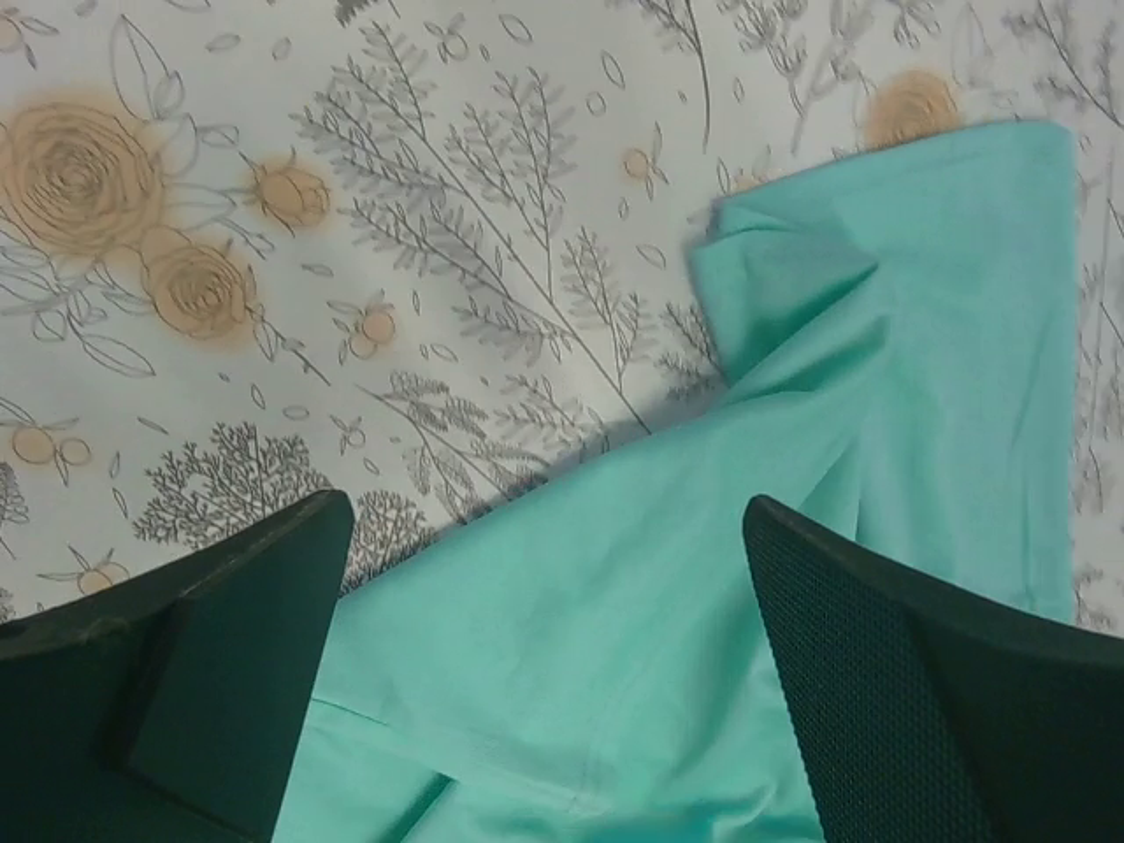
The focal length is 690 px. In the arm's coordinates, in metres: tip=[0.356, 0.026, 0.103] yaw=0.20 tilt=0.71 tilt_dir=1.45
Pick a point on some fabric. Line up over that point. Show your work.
Fabric: pixel (559, 677)
Going straight down, the gripper lands at: (477, 429)
Offset right in the picture ≈ 0.027 m
Offset up in the picture ≈ -0.090 m
Picture right, in the arm's axes = (cos(yaw), sin(yaw)) = (cos(0.20), sin(0.20)) = (0.980, 0.199)
Picture up, in the arm's axes = (-sin(yaw), cos(yaw)) = (-0.199, 0.980)
Move = offset right * picture right + offset up * picture up = 0.027 * (0.980, 0.199) + (-0.090) * (-0.199, 0.980) = (0.044, -0.083) m
Target = tip + move = (0.356, 0.026) + (0.044, -0.083) = (0.400, -0.057) m
Length of the move = sqrt(0.044^2 + (-0.083)^2) = 0.094 m
Lined up before moving (within 0.02 m)? 0.094 >= 0.02, so no
